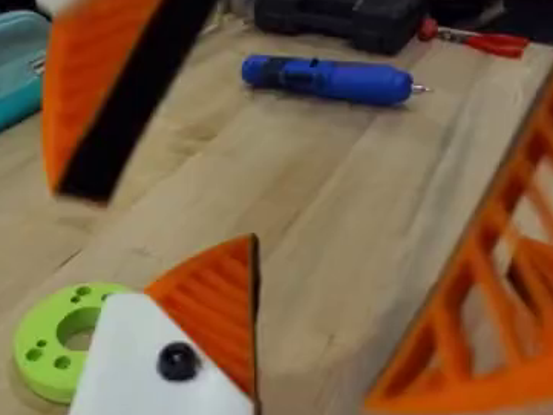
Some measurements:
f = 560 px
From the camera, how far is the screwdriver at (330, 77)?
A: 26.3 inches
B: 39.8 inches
A
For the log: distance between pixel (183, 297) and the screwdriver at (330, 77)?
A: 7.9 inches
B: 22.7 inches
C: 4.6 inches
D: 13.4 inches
B
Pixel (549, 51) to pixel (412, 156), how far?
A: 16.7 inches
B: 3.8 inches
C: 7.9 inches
A
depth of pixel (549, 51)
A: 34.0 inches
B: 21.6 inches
A
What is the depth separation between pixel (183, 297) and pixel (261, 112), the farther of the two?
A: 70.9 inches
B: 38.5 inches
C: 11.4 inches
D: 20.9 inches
D
